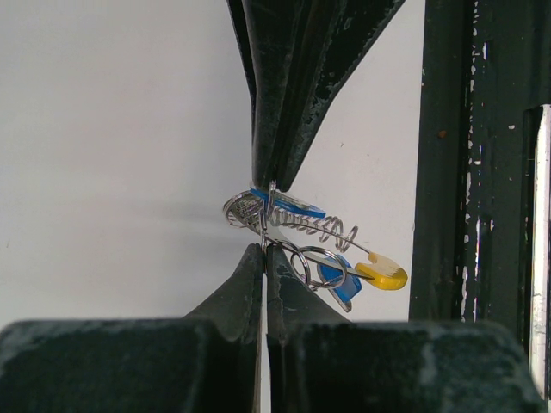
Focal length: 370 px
* **the spot at column 549, row 128 depth from viewpoint (centimetres):** 29.7
* **the black base rail near column 487, row 173 depth from viewpoint (centimetres):** 31.0
* **the spot at column 279, row 112 depth from viewpoint (centimetres):** 9.9
